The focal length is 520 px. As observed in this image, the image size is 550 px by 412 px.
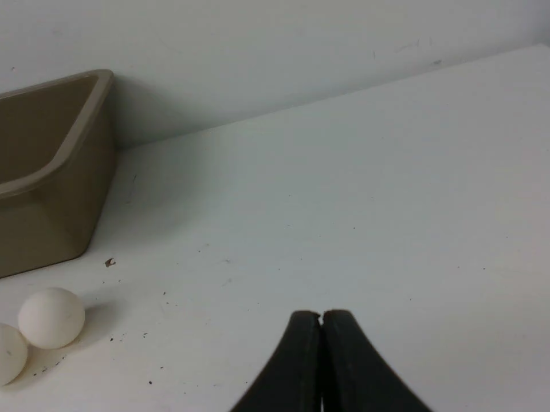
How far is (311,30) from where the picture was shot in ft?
1.78

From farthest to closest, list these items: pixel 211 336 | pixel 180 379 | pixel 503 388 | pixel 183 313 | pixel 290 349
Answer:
pixel 183 313 > pixel 211 336 > pixel 180 379 > pixel 503 388 > pixel 290 349

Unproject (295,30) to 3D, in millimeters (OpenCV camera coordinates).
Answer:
(22, -182, 542)

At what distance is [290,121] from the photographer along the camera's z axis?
1.805 ft

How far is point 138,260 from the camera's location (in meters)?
0.42

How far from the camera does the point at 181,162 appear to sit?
535 mm

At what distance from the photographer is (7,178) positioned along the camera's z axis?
0.58m

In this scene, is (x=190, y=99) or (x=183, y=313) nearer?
(x=183, y=313)

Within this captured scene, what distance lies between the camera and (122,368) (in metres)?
0.33

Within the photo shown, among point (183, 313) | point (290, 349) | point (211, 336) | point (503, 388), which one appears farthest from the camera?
point (183, 313)

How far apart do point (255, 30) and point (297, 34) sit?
0.04 metres

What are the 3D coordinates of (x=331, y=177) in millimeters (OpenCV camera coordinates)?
(49, -24, 445)

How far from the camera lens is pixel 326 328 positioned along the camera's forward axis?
0.10 metres

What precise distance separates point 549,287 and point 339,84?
0.35m

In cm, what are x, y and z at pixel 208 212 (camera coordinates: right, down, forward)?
(-5.7, 0.5, 44.9)

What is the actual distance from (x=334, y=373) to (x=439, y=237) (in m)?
0.28

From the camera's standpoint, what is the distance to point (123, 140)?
23.54 inches

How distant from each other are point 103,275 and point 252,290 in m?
0.13

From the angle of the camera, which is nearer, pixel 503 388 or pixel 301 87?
pixel 503 388

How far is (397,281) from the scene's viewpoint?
13.02 inches

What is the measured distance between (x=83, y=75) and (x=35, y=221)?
0.20m

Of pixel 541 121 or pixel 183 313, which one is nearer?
pixel 183 313

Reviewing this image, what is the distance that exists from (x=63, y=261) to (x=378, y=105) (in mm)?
332
